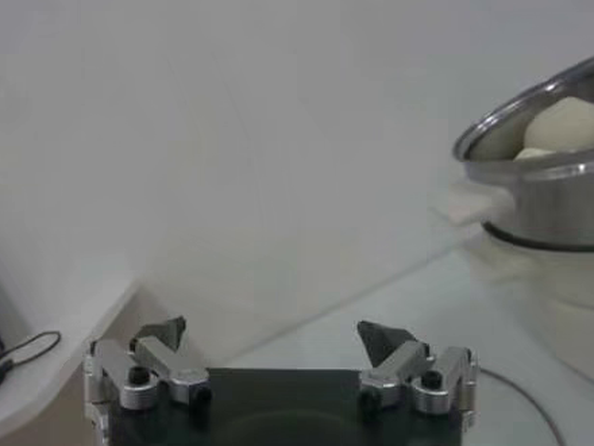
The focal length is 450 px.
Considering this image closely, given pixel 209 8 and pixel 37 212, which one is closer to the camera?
pixel 209 8

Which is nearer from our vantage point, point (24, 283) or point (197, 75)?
point (197, 75)

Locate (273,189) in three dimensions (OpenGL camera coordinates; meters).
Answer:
(-0.039, 0.053, -0.711)

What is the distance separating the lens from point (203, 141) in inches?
27.19

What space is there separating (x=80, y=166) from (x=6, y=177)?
13.3cm

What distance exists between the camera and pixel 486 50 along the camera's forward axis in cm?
66.7

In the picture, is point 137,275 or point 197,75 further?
point 137,275

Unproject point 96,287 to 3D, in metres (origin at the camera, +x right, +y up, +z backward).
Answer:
(-0.350, -0.112, -0.745)

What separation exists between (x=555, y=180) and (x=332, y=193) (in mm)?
411

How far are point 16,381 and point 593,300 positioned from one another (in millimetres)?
602

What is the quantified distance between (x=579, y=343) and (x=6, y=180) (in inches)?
31.65

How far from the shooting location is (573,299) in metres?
0.373

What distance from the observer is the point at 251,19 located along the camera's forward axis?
650mm

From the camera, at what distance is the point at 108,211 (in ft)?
2.341

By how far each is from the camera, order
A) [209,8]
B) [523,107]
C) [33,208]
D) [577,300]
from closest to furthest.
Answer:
[577,300], [523,107], [209,8], [33,208]

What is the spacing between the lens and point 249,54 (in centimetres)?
66.2

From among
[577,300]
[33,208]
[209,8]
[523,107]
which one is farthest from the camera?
[33,208]

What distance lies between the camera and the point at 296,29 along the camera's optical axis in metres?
0.655

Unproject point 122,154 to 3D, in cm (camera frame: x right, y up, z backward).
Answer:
(-28.3, 11.0, -69.3)

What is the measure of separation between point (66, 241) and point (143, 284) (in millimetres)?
150

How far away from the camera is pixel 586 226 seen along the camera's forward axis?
32.3 centimetres

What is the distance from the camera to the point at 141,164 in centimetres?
69.7

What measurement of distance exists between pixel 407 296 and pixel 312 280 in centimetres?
15.3
